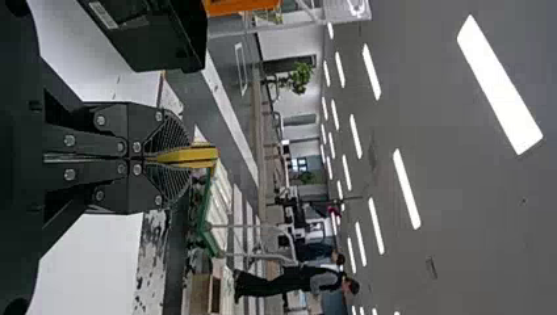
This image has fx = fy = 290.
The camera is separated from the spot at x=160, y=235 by 2.11 m.
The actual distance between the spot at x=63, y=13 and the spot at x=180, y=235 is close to 2.26 m.
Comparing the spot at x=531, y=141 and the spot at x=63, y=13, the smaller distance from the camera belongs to the spot at x=63, y=13.
